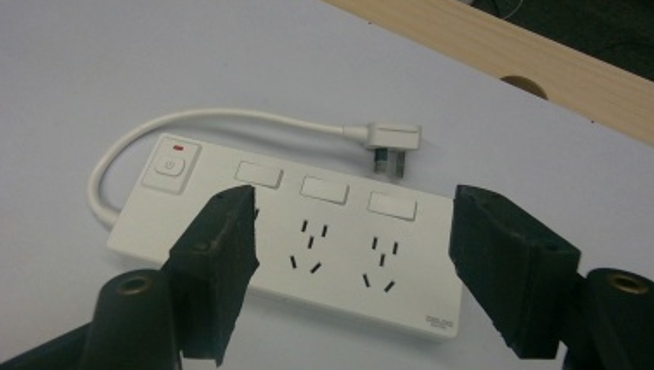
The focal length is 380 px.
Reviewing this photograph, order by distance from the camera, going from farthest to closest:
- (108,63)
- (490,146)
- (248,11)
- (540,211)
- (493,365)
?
1. (248,11)
2. (108,63)
3. (490,146)
4. (540,211)
5. (493,365)

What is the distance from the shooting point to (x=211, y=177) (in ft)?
0.800

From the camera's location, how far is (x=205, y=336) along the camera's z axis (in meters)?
0.070

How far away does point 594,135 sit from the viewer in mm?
292

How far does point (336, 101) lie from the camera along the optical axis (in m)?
0.303

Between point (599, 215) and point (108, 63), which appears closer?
point (599, 215)

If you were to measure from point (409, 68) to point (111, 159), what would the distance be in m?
0.245

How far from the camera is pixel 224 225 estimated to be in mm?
78

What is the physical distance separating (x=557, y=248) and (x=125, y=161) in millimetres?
281

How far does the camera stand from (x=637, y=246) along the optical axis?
257 millimetres

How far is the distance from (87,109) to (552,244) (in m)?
0.330

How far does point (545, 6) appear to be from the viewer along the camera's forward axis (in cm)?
118.4

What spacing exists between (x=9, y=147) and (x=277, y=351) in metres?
0.252

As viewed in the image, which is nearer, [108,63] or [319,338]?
[319,338]

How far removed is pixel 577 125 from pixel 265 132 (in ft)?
0.793

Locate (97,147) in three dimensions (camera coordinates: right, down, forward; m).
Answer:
(-0.173, -0.028, 0.279)

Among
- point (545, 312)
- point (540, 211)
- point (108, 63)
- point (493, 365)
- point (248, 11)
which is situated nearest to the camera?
point (545, 312)

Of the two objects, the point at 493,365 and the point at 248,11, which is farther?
the point at 248,11

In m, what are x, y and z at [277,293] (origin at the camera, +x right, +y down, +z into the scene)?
(-0.028, 0.062, 0.215)

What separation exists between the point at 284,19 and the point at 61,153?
0.213m

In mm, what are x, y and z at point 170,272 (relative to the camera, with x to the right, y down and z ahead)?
(-29, 16, 69)

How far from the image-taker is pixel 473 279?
0.092 metres

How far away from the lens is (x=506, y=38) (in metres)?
0.360
